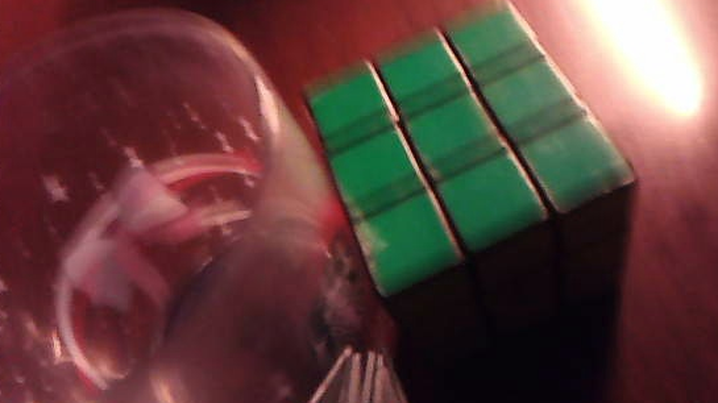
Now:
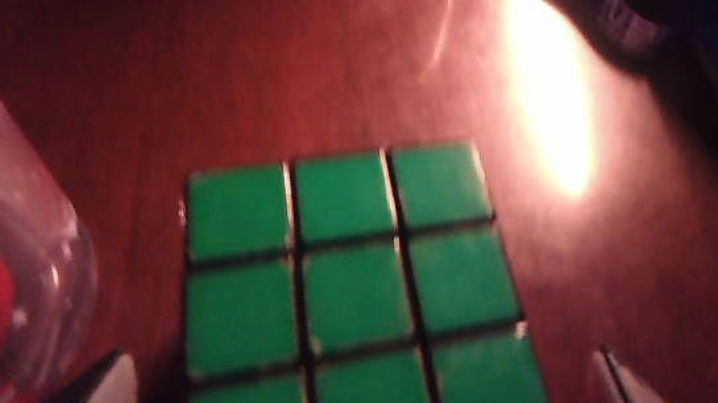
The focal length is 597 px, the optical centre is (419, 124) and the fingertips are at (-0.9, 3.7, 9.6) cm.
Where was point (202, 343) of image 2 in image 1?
[353, 193]
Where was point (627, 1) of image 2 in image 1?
out of view
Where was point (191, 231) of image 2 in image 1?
[321, 130]
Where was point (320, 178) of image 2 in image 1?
[401, 69]
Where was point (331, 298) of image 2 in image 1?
[435, 141]
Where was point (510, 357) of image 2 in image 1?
[582, 137]
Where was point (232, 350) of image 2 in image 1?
[375, 192]
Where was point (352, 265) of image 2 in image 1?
[444, 116]
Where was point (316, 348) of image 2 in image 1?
[435, 173]
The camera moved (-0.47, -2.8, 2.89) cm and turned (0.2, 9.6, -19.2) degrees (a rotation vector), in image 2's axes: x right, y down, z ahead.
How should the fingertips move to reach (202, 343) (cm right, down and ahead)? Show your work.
Match in image 1: (353, 193)
Lens distortion: small
Corrected for the turn = (353, 193) rotated by (-0.2, -9.6, 19.2) degrees = (230, 154)
Disparity in y = 154 − 343 = -189 px
Pixels from centre = 154 − 124 = 30 px
Depth = (focal length × move down − pixels from centre × move ahead) ÷ disparity = (597 × (-2.8) − 30 × 2.89) ÷ (-189) = (-1671.6 − 86.7) ÷ (-189) = -1758.3 ÷ (-189) = 9.3 cm
Right of the camera = (x − centre x) × depth ÷ focal length = (202 − 419) × 9.3 ÷ 597 = -3.4 cm
Down from the camera = (y − centre y) × depth ÷ focal length = (343 − 124) × 9.3 ÷ 597 = 3.4 cm
Offset = (right, down, depth) − fingertips = (-3.4, 3.4, 9.3) − (-0.9, 3.7, 9.6) = (-2.5, -0.3, -0.3) cm
Between the fingers? maybe
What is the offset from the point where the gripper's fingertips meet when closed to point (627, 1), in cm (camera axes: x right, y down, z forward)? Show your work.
Match in image 1: out of view, so can't triangulate
Depth ≈ 23.2 cm
Right of the camera = (x − centre x) × depth ÷ focal length = (627 − 419) × 23.2 ÷ 597 = 8.1 cm
Down from the camera = (y − centre y) × depth ÷ focal length = (1 − 124) × 23.2 ÷ 597 = -4.8 cm
Offset = (right, down, depth) − fingertips = (8.1, -4.8, 23.2) − (-0.9, 3.7, 9.6) = (9.0, -8.5, 13.6) cm
Between the fingers? no
